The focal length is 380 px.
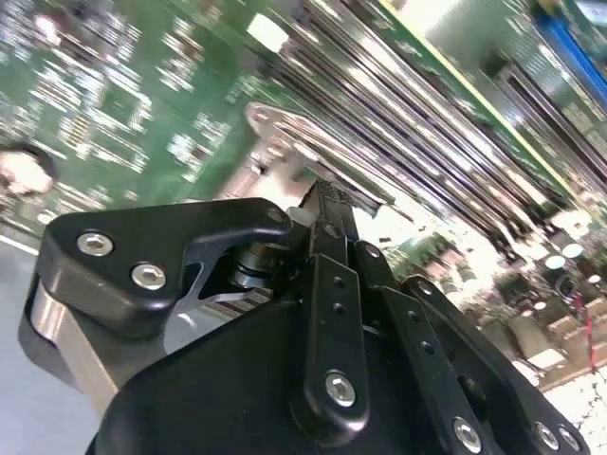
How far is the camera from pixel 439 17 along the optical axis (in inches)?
5.01

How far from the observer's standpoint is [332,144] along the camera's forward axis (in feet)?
0.500

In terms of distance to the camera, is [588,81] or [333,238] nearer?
[333,238]

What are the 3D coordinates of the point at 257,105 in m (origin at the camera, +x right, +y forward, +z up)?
(-0.017, 0.144, 0.046)

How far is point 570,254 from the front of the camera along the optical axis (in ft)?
0.601

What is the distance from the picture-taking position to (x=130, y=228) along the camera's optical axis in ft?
0.256

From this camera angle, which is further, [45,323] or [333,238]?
[333,238]

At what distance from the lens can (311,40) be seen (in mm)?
129

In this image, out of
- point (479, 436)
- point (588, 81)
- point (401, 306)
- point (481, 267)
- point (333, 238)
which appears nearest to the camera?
point (479, 436)

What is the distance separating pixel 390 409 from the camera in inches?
2.79

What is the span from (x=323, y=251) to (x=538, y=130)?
0.365 feet

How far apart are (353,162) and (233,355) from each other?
4.28 inches

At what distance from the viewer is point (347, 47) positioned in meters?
0.131

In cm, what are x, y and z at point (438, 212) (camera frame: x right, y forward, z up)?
(6.4, 17.7, 0.6)

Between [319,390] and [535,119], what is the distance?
0.138 meters

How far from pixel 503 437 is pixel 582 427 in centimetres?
15.7

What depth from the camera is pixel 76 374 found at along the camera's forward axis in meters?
0.068

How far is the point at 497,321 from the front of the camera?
0.739 ft

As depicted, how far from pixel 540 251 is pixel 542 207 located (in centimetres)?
2.0

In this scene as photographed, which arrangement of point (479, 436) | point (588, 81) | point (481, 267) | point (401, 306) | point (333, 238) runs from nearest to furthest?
point (479, 436) < point (401, 306) < point (333, 238) < point (588, 81) < point (481, 267)

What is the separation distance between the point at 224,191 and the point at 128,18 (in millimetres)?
72

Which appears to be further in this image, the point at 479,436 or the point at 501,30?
the point at 501,30

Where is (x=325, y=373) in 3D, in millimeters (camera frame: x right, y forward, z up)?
(4, 64, -25)
